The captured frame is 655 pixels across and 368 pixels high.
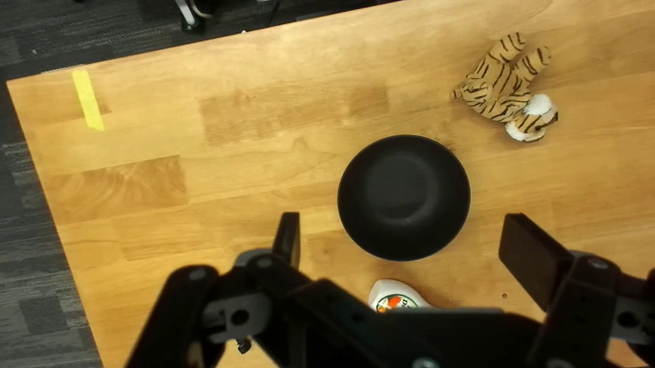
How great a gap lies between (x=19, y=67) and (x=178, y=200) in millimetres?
1327

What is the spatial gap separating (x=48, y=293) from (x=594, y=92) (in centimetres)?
200.8

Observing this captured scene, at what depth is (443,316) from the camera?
94 mm

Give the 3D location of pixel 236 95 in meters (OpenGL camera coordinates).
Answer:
(-0.134, 0.130, -0.542)

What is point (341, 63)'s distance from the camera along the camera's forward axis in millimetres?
522

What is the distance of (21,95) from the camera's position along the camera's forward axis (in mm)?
565

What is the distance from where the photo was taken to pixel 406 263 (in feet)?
1.892

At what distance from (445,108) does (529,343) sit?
0.479m

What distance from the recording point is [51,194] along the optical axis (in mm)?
596

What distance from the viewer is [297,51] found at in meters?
0.523

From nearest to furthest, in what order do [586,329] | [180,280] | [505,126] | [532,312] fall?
1. [586,329]
2. [180,280]
3. [505,126]
4. [532,312]

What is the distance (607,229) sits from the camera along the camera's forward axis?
545 millimetres

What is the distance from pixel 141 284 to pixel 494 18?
26.21 inches

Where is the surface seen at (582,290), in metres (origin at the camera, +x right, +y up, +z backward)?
(0.063, -0.026, -0.094)

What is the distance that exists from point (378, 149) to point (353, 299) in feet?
1.386

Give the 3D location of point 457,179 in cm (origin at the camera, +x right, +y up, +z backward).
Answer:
(17.0, 0.8, -49.8)

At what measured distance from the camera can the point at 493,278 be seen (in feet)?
1.878

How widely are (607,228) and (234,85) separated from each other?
57.8 centimetres

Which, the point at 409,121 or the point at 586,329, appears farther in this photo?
the point at 409,121

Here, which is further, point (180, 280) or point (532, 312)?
point (532, 312)

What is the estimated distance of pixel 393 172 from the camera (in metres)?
0.547

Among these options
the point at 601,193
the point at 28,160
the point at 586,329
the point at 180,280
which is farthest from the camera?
the point at 28,160

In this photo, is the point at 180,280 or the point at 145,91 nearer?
the point at 180,280
